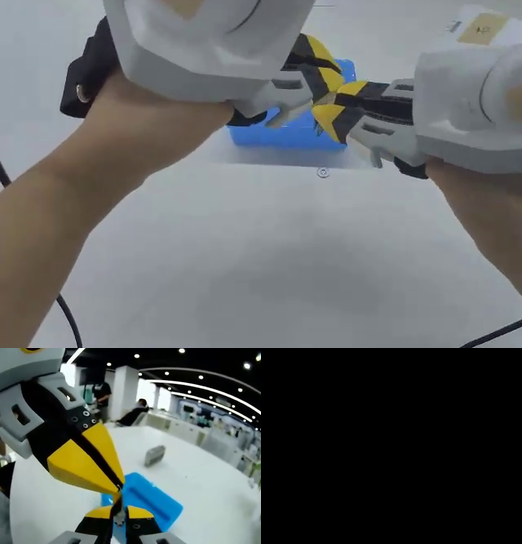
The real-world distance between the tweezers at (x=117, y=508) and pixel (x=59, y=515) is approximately two hundred six millimetres.
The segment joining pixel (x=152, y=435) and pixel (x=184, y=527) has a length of seven hundred forty-eight millimetres.
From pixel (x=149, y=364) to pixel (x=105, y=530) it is four thousand five hundred fifty-four millimetres.
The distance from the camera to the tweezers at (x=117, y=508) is eighty-five millimetres.
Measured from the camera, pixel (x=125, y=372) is three thousand three hundred two millimetres away.
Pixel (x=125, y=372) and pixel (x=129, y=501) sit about four thousand one hundred one millimetres from each other.
